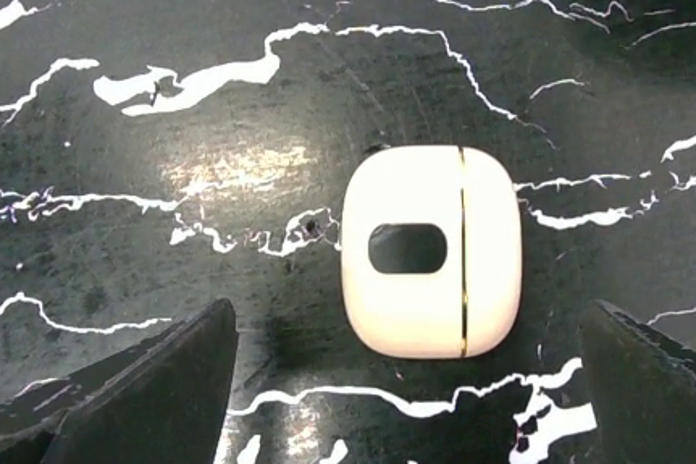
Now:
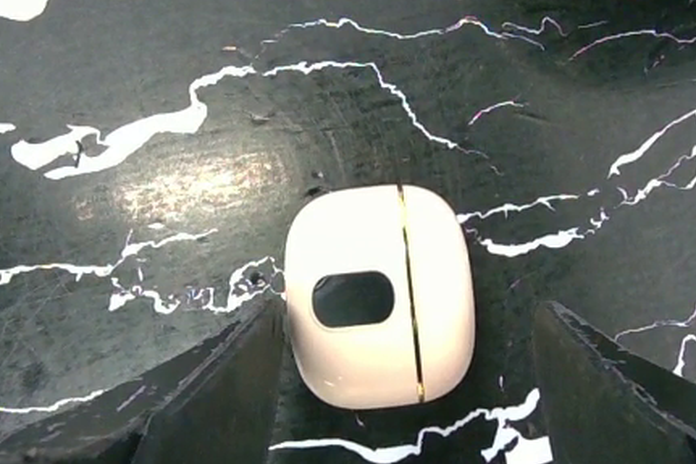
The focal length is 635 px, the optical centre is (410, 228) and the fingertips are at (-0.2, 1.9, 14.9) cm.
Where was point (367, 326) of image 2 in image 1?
[418, 275]
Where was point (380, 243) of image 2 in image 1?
[438, 197]
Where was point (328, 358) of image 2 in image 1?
[377, 304]
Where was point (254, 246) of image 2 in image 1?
[312, 196]
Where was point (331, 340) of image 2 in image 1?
[382, 286]
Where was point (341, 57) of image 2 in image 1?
[412, 23]
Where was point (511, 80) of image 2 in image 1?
[574, 59]
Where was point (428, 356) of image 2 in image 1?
[474, 314]
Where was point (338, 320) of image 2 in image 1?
[391, 267]
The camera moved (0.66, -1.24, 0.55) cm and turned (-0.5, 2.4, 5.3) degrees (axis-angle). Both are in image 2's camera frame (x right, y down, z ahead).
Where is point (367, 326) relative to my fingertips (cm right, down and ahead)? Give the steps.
Match in image 1: (418, 275)
Lens distortion: small
With the camera's turn undone = (418, 275) rotated by (0.5, -2.4, -5.3) degrees = (395, 270)
Parallax in y = 270 - 326 = -56 px
Pixels from centre = 270 - 228 = 42 px
Depth = (focal length * move down - pixels from centre * move ahead) / parallax = (635 * (-1.24) - 42 * 0.55) / (-56) = (-787.4 - 23.1) / (-56) = -810.5 / (-56) = 14.5 cm
Right of the camera = (x - centre x) * depth / focal length = (367 - 410) * 14.5 / 635 = -1.0 cm
Down from the camera = (y - centre y) * depth / focal length = (326 - 228) * 14.5 / 635 = 2.2 cm
From the fingertips = (right, down, depth) - fingertips = (-1.0, 2.2, 14.5) - (-0.2, 1.9, 14.9) = (-0.8, 0.3, -0.4) cm
Between the fingers? yes
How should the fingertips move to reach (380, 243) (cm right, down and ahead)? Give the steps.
Match in image 1: (438, 197)
Lens distortion: small
With the camera's turn undone = (438, 197) rotated by (0.5, -2.4, -5.3) degrees = (408, 190)
Parallax in y = 190 - 243 = -53 px
Pixels from centre = 190 - 228 = -38 px
Depth = (focal length * move down - pixels from centre * move ahead) / parallax = (635 * (-1.24) - (-38) * 0.55) / (-53) = (-787.4 - (-20.9)) / (-53) = -766.5 / (-53) = 14.5 cm
Right of the camera = (x - centre x) * depth / focal length = (380 - 410) * 14.5 / 635 = -0.7 cm
Down from the camera = (y - centre y) * depth / focal length = (243 - 228) * 14.5 / 635 = 0.3 cm
From the fingertips = (right, down, depth) - fingertips = (-0.7, 0.3, 14.5) - (-0.2, 1.9, 14.9) = (-0.5, -1.6, -0.4) cm
Between the fingers? maybe
